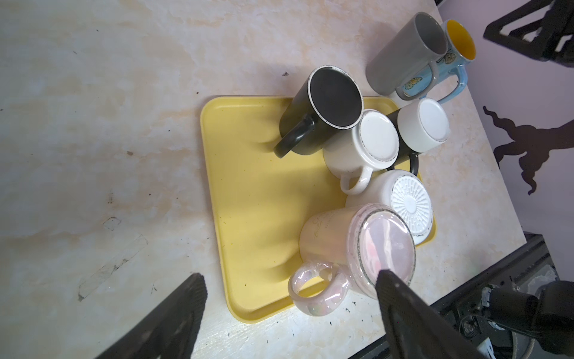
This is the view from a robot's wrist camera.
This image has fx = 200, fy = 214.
Input: Suppose the photo fades out column by column, beginning on the left. Is the grey mug seen at (x=413, y=51) gone before the middle of the picture?
A. no
B. yes
Output: A
Input: Which way would a fan aimed from the black mug seen at (x=323, y=111) at the grey mug seen at (x=413, y=51) push the air, left or right as seen by the camera?
A. right
B. left
Output: A
Input: If a torch held at the camera lights two identical objects, which ends up lit more strongly, the grey mug seen at (x=413, y=51) or the black mug seen at (x=323, y=111)?
A. the black mug
B. the grey mug
Output: A
Input: A scan reads the image's pixels row by row starting from the bottom. Which does it reach first, the black mug seen at (x=323, y=111) or the grey mug seen at (x=413, y=51)?
A. the black mug
B. the grey mug
Output: A
Input: Scanning the photo from top to bottom, do you reach the grey mug seen at (x=413, y=51) before the black mug seen at (x=323, y=111)?
A. no
B. yes
Output: B
